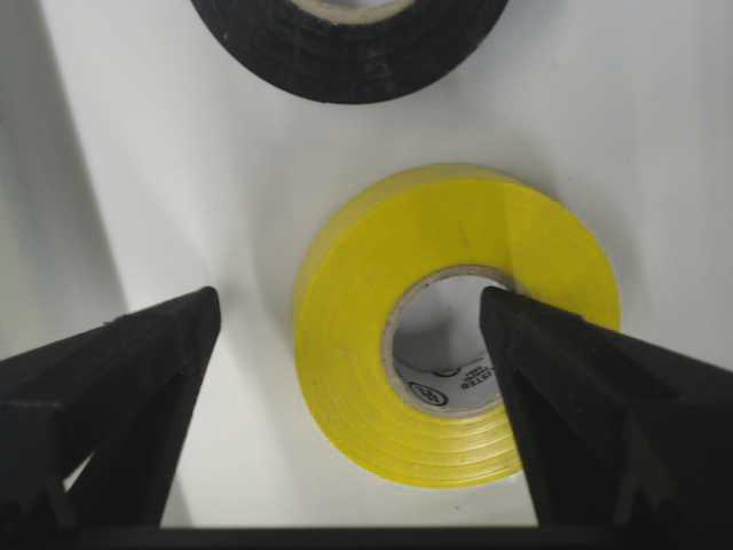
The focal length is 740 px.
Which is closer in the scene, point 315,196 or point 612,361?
point 612,361

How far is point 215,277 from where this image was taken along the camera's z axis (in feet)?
0.56

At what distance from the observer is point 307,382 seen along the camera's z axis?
0.16 m

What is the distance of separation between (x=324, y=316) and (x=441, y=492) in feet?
0.22

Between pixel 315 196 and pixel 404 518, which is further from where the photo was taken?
pixel 404 518

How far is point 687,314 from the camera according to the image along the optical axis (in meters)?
0.19

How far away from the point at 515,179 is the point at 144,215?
0.08 metres

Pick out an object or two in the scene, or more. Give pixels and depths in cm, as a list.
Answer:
- yellow tape (345, 356): 16.2 cm

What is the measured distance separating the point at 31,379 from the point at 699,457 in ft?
0.27

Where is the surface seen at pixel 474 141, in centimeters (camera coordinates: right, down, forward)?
(2.6, -3.3, 16.8)

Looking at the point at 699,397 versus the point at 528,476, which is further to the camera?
the point at 528,476

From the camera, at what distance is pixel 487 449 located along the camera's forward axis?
0.17 meters

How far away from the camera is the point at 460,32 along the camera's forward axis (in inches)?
5.60

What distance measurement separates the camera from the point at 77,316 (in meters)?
0.17

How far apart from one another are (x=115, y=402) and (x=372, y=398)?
0.07 meters

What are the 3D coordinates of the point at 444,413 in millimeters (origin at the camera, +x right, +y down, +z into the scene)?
(19, 29, 170)

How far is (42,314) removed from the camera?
0.17m

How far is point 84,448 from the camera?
10.2cm
